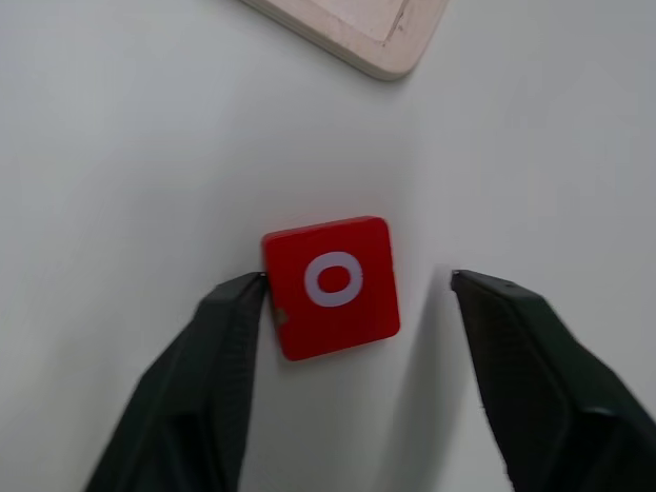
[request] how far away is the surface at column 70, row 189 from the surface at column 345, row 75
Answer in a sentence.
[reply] The surface at column 345, row 75 and the surface at column 70, row 189 sit about 7cm from each other.
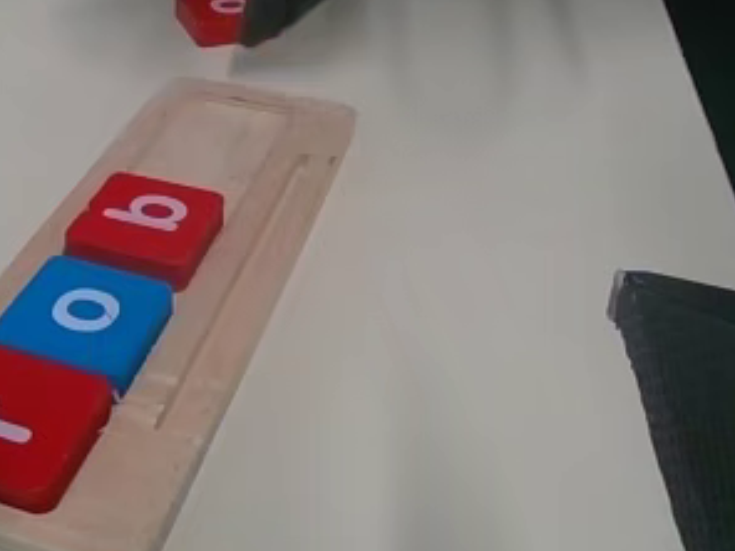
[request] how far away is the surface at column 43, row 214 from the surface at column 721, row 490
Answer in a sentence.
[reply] The surface at column 721, row 490 and the surface at column 43, row 214 sit about 22cm from each other.
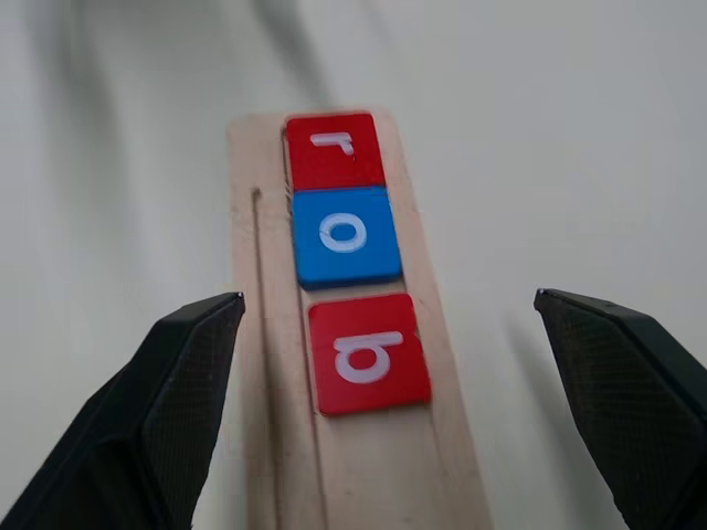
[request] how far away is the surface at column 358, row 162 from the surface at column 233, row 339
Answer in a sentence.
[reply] The surface at column 233, row 339 and the surface at column 358, row 162 sit about 8cm from each other.
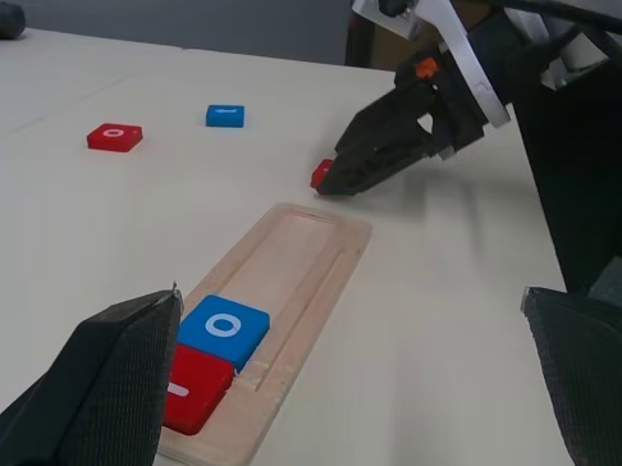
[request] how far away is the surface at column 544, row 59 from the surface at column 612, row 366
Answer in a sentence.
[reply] The surface at column 612, row 366 and the surface at column 544, row 59 sit about 26cm from each other.
